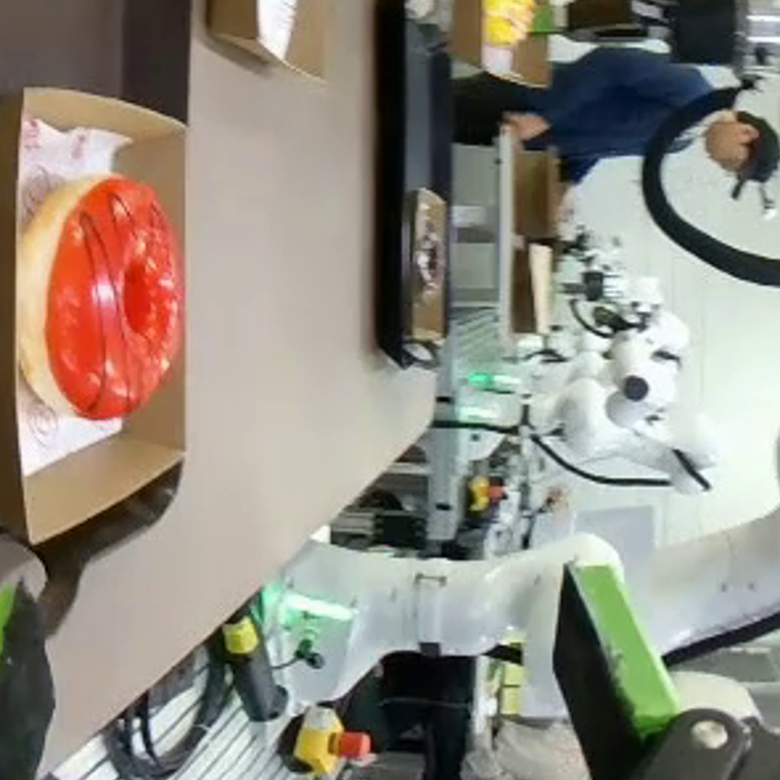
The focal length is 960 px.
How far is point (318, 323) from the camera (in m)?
0.72
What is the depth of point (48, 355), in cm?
31.5
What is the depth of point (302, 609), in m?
1.04
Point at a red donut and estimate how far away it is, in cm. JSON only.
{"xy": [96, 249], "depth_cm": 32.9}
